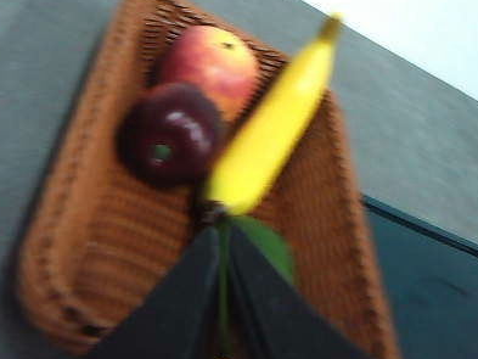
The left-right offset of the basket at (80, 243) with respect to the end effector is 7.3 cm to the left.
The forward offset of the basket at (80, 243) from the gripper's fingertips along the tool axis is 13.4 cm.
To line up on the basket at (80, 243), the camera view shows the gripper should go down.
